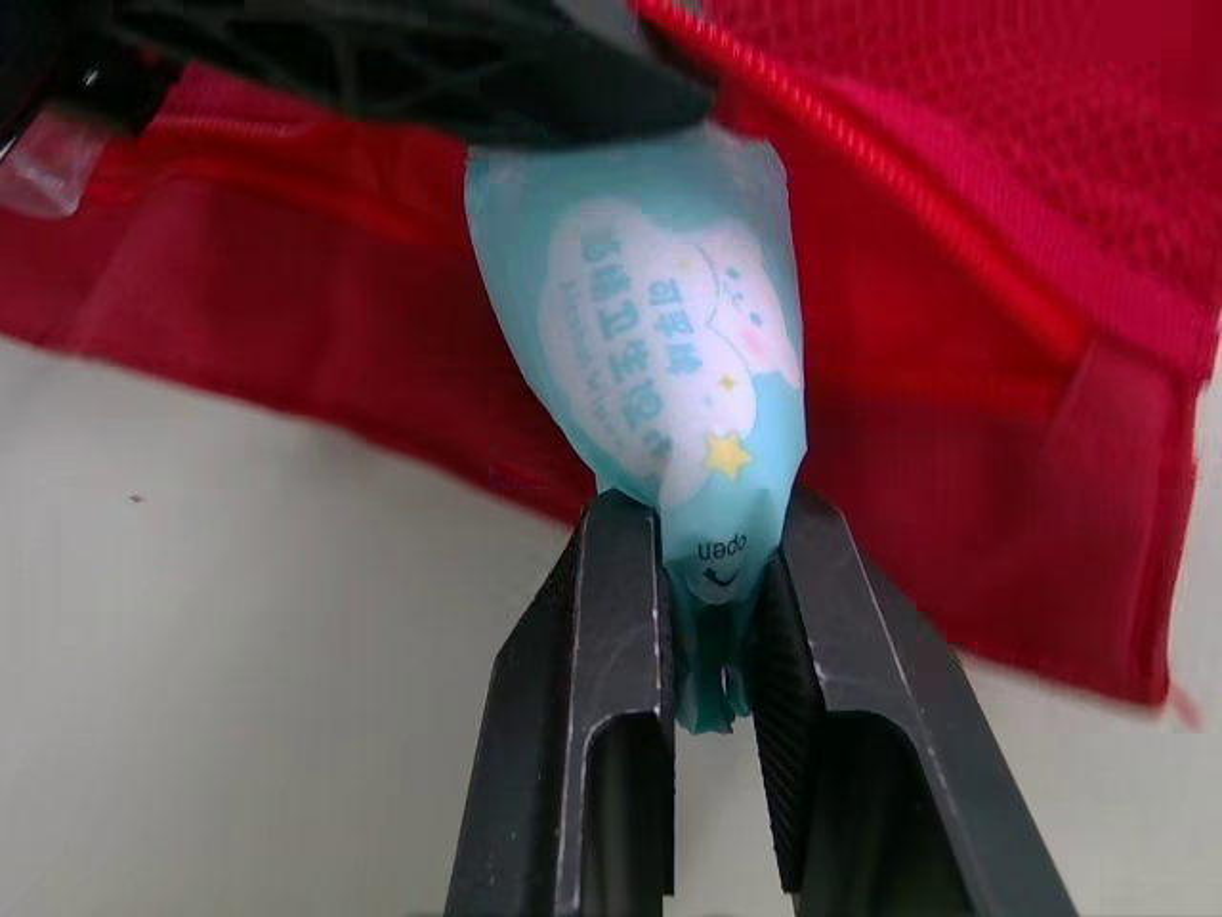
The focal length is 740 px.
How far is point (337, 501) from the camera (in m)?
0.137
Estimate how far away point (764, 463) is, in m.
0.072
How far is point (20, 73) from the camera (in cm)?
8.8
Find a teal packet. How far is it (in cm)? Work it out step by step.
Pixel: (638, 272)
Edge pixels: (620, 145), (684, 724)
Span in the image = √((684 - 620)² + (724 - 145)²) = 583 px
Real span ≈ 6.5 cm
Depth = focal length · real span / span in the image = 740 · 6.5 / 583 = 8.3 cm
